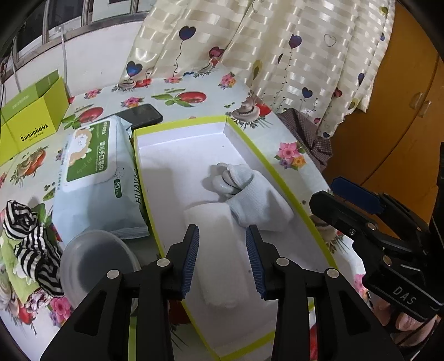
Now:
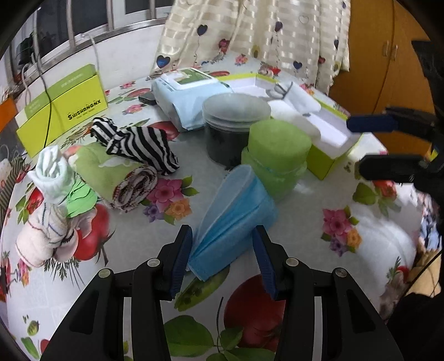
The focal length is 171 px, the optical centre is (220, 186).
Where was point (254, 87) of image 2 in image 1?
[222, 135]
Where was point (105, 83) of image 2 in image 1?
[72, 87]
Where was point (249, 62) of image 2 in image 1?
[236, 86]
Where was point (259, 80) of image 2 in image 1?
[229, 128]
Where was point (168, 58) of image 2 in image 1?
[140, 66]
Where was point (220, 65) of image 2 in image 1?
[203, 81]
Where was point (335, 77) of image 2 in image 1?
[348, 115]
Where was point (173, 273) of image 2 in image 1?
on the gripper
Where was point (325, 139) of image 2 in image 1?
hidden
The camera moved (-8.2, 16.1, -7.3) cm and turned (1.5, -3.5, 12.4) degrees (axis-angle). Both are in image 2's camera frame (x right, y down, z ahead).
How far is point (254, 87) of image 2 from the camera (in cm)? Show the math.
Same point in image 1: (222, 135)
Lens distortion: too large to triangulate
Depth by eye ≈ 35.4 cm
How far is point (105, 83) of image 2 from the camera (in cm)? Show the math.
Same point in image 1: (72, 87)
Lens distortion: too large to triangulate
Depth by eye ≈ 38.9 cm
